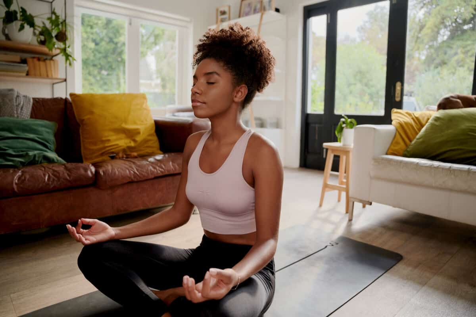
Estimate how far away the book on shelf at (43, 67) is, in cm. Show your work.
Opposite edges: (42, 60), (44, 77)
Real span ≈ 17.9 cm
Span in the image = √((44 − 42)² + (77 − 60)²) = 17 px
Focal length ≈ 360 px
Distance from the camera = focal length × real span / span in the image = 360 × 17.9 / 17 = 379.1 cm
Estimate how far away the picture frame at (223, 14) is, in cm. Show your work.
Opposite edges: (223, 5), (223, 22)
Real span ≈ 24.9 cm
Span in the image = 22 − 5 = 17 px
Distance from the camera = focal length × real span / span in the image = 360 × 24.9 / 17 = 527.3 cm
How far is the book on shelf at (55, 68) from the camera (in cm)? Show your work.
Opposite edges: (54, 59), (55, 78)
Real span ≈ 20.6 cm
Span in the image = √((55 − 54)² + (78 − 59)²) = 19 px
Distance from the camera = focal length × real span / span in the image = 360 × 20.6 / 19 = 390.3 cm
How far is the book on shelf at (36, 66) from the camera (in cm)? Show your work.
Opposite edges: (36, 57), (36, 77)
Real span ≈ 20.7 cm
Span in the image = 77 − 57 = 20 px
Distance from the camera = focal length × real span / span in the image = 360 × 20.7 / 20 = 372.6 cm
